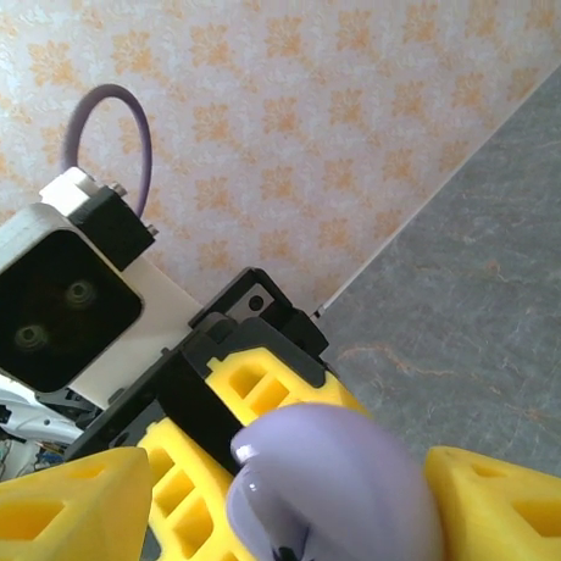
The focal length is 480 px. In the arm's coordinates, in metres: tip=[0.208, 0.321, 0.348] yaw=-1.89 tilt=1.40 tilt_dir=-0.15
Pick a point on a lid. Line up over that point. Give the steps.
Lid: at (340, 488)
Spot straight below the gripper: (286, 468)
Offset right in the picture ≈ 0.012 m
Offset up in the picture ≈ -0.009 m
Picture right, in the arm's axes = (cos(yaw), sin(yaw)) = (cos(-1.89), sin(-1.89)) = (-0.314, -0.949)
Picture up, in the arm's axes = (-sin(yaw), cos(yaw)) = (0.949, -0.314)
Move = offset right × picture right + offset up × picture up = 0.012 × (-0.314, -0.949) + (-0.009) × (0.949, -0.314) = (-0.012, -0.009) m
Target = tip + move = (0.208, 0.321) + (-0.012, -0.009) = (0.196, 0.312) m
Length of the move = √((-0.012)² + (-0.009)²) = 0.015 m
Lined up before the move (within 0.02 m)? 0.015 < 0.02, so yes
